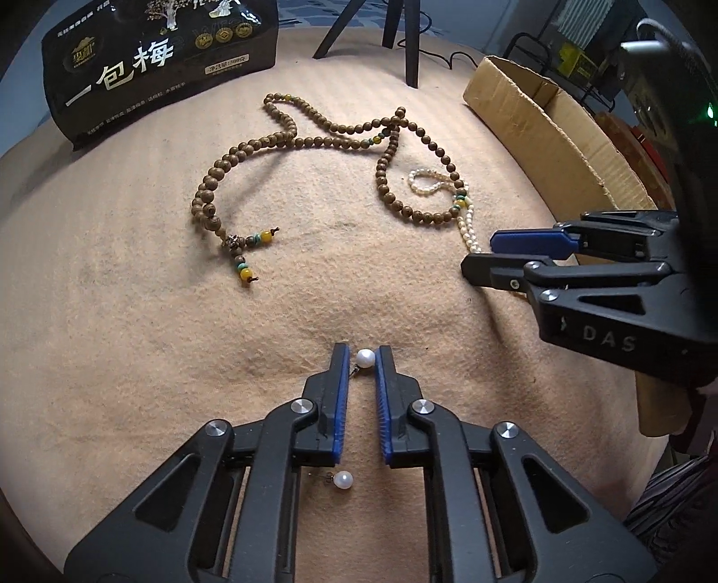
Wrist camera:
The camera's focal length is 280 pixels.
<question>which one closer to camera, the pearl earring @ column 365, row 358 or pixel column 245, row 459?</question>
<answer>pixel column 245, row 459</answer>
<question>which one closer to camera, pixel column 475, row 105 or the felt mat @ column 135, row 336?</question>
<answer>felt mat @ column 135, row 336</answer>
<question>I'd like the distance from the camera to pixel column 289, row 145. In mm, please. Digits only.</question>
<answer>168</answer>
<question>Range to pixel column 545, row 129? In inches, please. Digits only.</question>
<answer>6.3</answer>
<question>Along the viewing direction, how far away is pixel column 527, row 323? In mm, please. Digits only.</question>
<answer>148</answer>
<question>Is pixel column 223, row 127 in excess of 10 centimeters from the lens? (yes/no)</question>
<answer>Yes.</answer>
